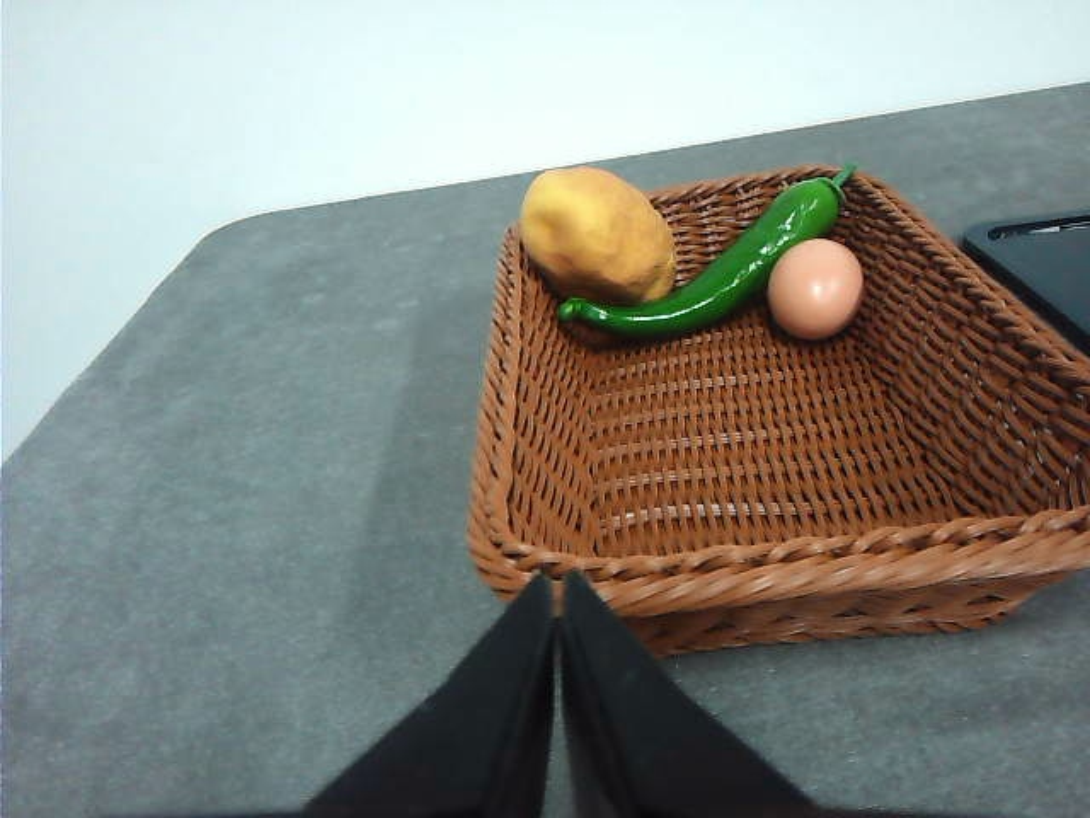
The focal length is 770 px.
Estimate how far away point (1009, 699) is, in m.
0.222
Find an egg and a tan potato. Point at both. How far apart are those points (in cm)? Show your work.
Egg: at (816, 287), depth ≈ 35.1 cm
Tan potato: at (596, 236), depth ≈ 35.5 cm
Gap across the image ≈ 10.2 cm
Depth gap = 35.5 - 35.1 = 0.4 cm
Straight-line distance = √(gap across the image² + depth gap²) = √(10.2² + 0.4²) = 10.2 cm
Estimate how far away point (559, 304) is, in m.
0.385
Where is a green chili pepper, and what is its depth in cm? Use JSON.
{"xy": [724, 278], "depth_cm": 38.7}
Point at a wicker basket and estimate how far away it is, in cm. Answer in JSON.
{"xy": [954, 549], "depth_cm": 19.2}
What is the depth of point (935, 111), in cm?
68.3
